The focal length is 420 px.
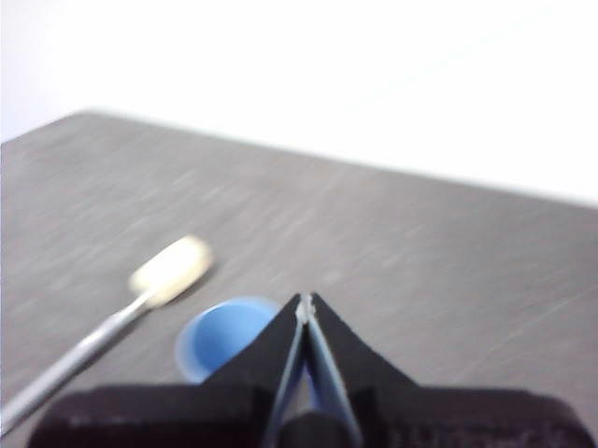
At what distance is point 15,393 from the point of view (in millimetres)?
407

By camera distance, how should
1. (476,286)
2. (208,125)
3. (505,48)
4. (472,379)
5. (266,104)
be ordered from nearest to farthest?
(472,379) < (476,286) < (505,48) < (266,104) < (208,125)

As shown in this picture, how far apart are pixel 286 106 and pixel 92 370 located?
0.559m

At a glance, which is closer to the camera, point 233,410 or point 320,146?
point 233,410

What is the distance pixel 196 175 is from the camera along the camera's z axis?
29.70 inches

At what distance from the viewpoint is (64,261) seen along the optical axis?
565 mm

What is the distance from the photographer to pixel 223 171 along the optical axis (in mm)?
768

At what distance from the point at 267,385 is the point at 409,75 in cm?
68.7

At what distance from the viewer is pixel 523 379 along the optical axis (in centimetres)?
42.3

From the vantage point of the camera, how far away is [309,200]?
69.2 cm

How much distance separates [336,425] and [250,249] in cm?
51.5

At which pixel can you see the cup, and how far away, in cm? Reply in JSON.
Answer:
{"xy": [217, 339], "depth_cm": 36.3}

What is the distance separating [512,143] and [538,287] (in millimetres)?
265

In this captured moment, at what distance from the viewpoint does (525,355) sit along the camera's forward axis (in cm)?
44.6

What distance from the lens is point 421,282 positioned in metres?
0.537

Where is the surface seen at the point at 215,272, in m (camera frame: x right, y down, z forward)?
(-0.120, 0.065, 0.553)

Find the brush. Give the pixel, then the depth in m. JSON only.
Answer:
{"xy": [141, 299], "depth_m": 0.487}

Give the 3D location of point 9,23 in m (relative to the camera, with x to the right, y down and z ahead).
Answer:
(-0.676, -0.454, 0.953)

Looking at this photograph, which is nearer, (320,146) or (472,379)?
(472,379)
